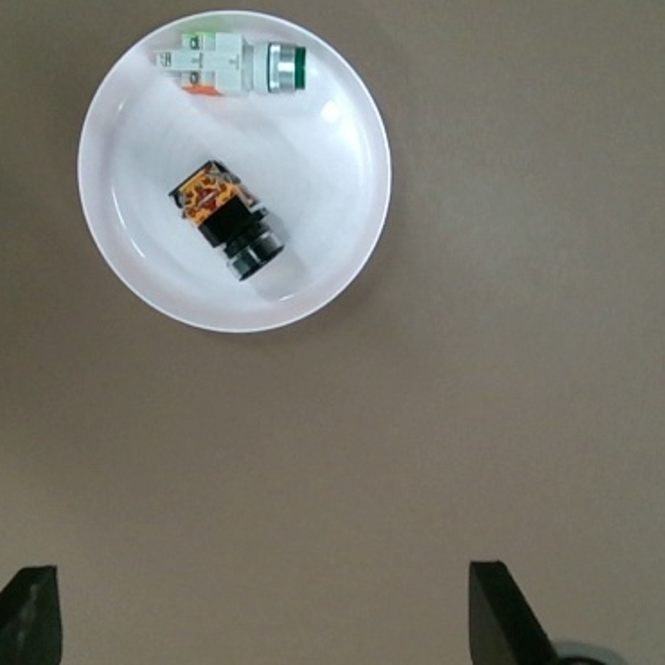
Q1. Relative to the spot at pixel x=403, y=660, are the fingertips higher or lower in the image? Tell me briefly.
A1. The fingertips are higher in the image.

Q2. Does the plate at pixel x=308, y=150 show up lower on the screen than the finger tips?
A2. No.

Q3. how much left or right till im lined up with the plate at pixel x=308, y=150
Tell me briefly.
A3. Should be 1.2 cm right.

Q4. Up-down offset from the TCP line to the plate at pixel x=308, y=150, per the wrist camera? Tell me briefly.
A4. About 13.2 cm up.

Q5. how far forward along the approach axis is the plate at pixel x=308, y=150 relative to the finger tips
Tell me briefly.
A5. 26.3 cm or so.

